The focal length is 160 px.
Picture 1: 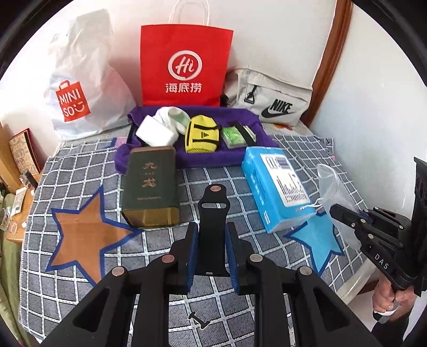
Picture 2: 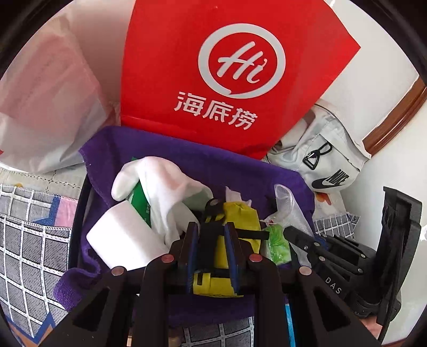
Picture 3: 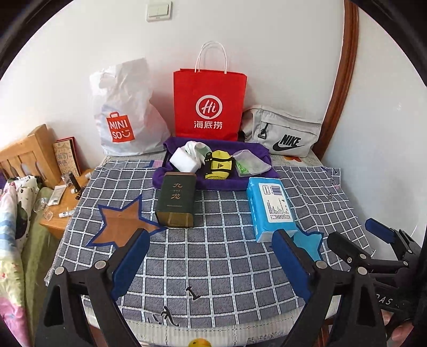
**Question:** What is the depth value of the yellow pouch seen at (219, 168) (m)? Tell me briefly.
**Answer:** 0.472 metres.

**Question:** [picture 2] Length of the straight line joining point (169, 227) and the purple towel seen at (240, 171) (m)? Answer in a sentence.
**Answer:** I'd say 0.151 metres.

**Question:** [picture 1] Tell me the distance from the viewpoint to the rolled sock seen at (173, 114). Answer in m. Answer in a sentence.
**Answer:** The rolled sock seen at (173, 114) sits about 0.342 metres away.

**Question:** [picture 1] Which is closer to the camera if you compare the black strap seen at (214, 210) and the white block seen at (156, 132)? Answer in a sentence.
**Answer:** The black strap is nearer.

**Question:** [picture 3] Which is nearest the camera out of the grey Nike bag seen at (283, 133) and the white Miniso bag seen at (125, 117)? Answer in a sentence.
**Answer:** The nearer one is the white Miniso bag.

